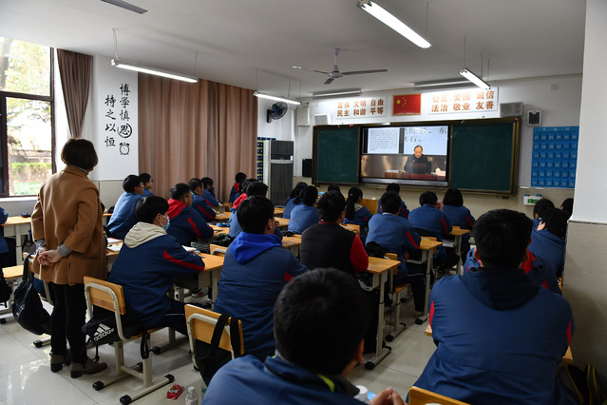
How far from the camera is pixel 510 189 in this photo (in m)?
7.27

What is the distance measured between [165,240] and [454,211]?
3994 mm

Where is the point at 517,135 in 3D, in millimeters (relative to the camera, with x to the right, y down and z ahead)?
(3768, -1181, 7141)

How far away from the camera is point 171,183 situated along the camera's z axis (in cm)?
757

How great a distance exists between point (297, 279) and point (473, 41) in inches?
206

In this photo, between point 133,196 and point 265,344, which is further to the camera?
point 133,196

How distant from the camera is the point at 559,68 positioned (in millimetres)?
6406

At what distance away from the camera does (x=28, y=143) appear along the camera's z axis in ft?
20.5

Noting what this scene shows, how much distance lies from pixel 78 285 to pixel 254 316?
4.57 ft

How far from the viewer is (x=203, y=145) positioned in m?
8.06

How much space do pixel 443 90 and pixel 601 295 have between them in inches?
249

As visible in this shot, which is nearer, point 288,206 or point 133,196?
point 133,196

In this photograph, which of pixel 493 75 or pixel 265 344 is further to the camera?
pixel 493 75

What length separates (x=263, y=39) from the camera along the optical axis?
5312mm

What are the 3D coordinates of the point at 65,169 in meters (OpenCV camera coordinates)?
(-1.57, -0.22, 2.67)

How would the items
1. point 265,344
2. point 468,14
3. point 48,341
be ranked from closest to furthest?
point 265,344 < point 48,341 < point 468,14

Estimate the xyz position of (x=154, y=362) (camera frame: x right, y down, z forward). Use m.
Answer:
(-1.14, 1.23, 3.10)

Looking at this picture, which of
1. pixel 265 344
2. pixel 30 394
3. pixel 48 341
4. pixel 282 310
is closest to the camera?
pixel 282 310

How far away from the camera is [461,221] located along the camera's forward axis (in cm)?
535

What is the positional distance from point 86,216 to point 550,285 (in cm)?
275

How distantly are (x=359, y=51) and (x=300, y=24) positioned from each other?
53.9 inches

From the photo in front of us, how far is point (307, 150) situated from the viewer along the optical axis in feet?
33.1

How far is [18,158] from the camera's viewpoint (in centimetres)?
616
